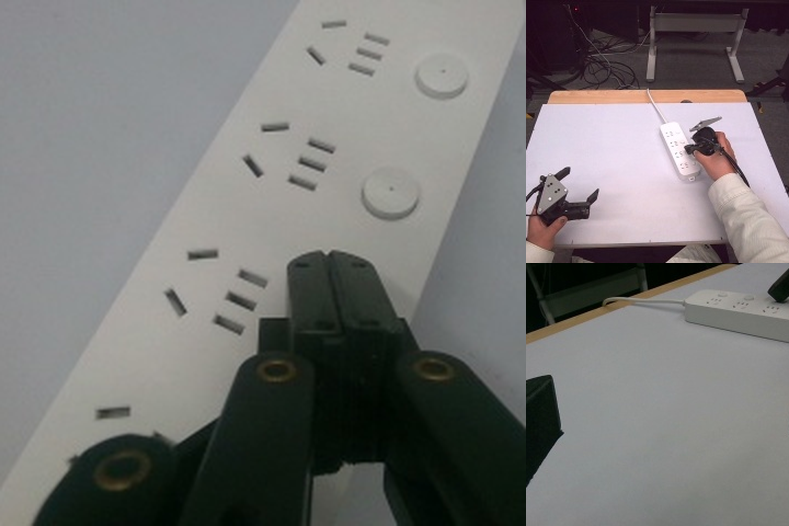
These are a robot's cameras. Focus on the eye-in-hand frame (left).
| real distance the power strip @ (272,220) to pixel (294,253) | 11 mm. |
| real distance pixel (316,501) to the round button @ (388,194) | 74 mm. |
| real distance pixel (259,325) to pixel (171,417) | 28 mm. |
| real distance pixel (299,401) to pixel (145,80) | 157 mm. |
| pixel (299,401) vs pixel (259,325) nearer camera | Pixel (299,401). |
